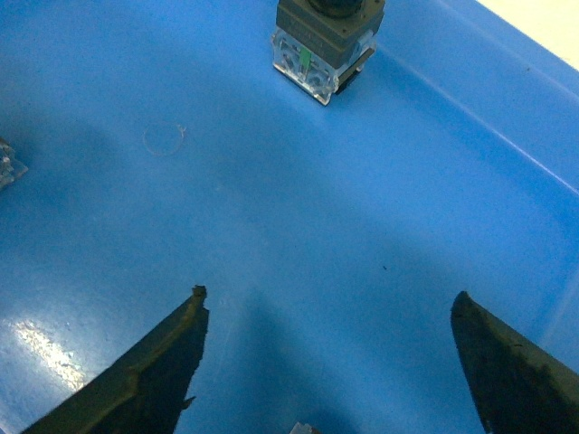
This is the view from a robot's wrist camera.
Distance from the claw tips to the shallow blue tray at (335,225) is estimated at 48 mm.
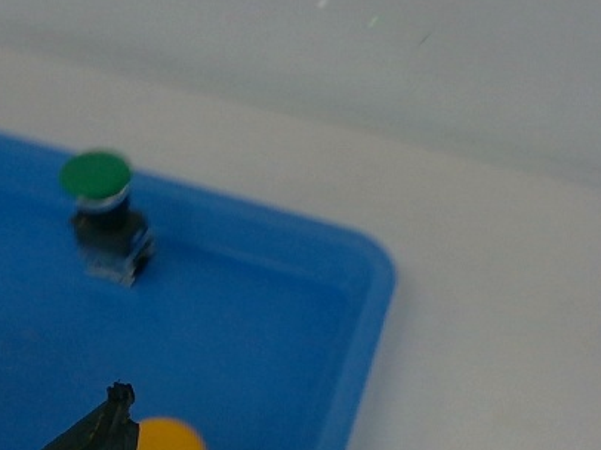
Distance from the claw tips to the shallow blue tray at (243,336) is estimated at 251 mm.
